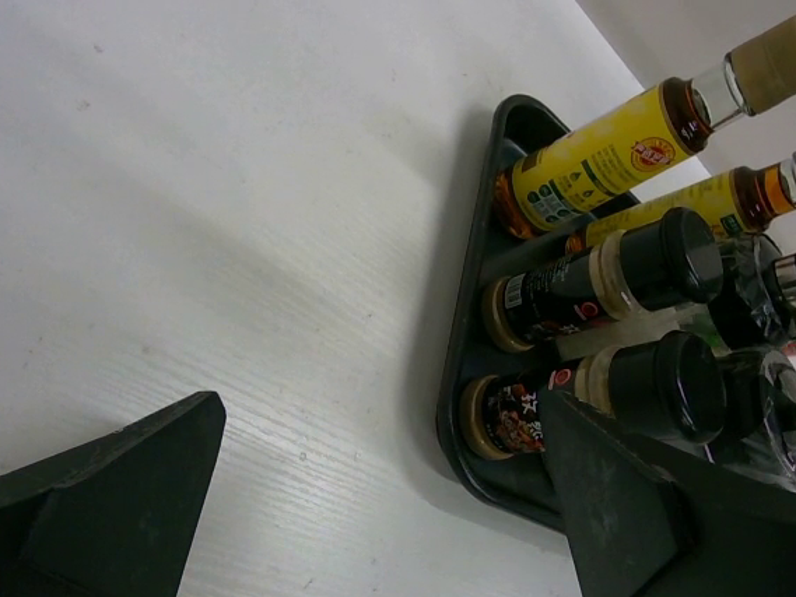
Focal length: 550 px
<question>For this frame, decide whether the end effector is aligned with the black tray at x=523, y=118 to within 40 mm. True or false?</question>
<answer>False.</answer>
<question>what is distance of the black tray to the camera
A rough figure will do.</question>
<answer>Depth: 324 mm.</answer>
